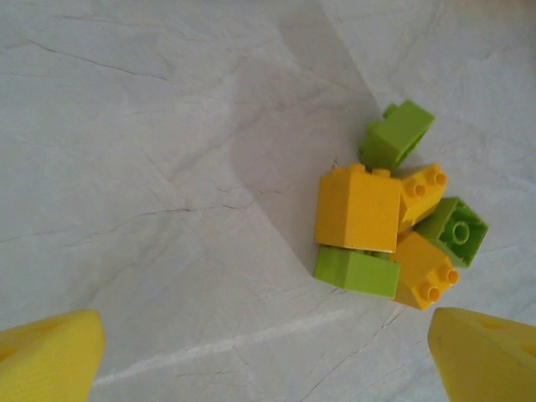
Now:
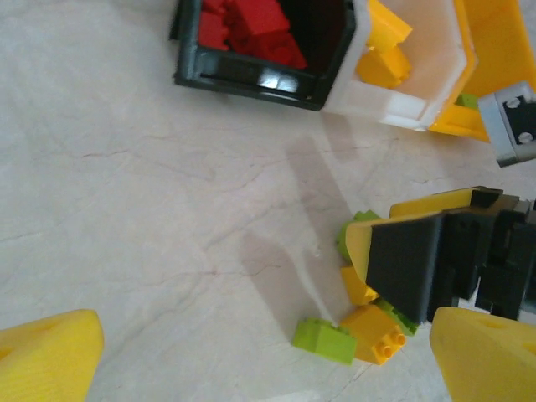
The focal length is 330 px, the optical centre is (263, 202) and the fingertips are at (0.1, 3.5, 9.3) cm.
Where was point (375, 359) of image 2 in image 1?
[416, 304]
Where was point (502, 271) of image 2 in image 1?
out of view
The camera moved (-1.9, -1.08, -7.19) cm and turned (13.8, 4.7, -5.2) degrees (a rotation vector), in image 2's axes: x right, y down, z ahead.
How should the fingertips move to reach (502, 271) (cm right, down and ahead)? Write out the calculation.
Same point in image 1: out of view, so can't triangulate
Estimated depth ≈ 15.3 cm
Right of the camera ≈ 11.3 cm
Down from the camera ≈ 3.3 cm
From the fingertips = (right, down, depth) - fingertips = (11.3, 3.3, 15.3) - (0.1, 3.5, 9.3) = (11.2, -0.2, 6.0) cm
Between the fingers? no
